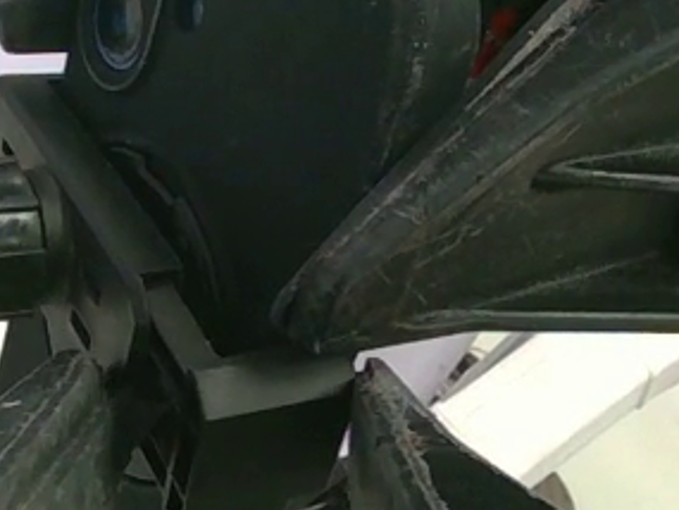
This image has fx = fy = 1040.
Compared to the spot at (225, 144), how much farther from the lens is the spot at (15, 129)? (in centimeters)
2.6 cm
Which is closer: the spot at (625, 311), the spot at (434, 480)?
the spot at (434, 480)
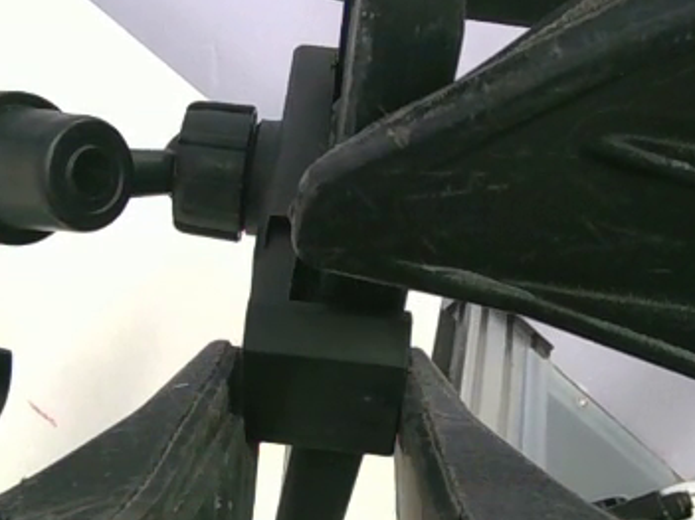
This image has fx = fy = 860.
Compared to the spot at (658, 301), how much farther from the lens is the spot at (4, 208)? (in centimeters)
3.9 cm
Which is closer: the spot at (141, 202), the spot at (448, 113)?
the spot at (448, 113)
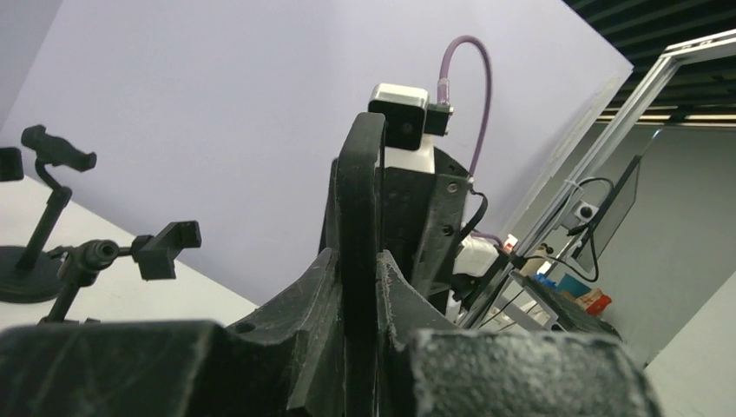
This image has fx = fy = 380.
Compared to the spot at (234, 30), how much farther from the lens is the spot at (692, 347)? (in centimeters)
154.5 cm
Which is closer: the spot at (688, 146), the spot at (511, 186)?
the spot at (511, 186)
